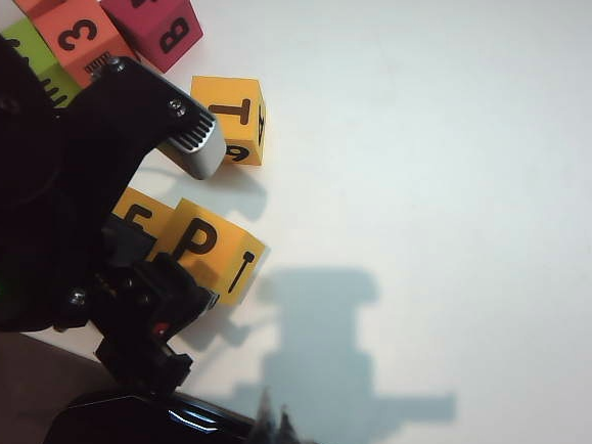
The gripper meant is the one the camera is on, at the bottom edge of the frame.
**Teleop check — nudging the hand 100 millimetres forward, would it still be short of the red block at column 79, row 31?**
yes

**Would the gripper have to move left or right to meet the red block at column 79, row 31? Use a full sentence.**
For alignment with the red block at column 79, row 31, the direction of travel is left.

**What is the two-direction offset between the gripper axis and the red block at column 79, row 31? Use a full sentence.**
To line the gripper up with the red block at column 79, row 31 in its own frame, it should move 185 millimetres left and 33 millimetres up.

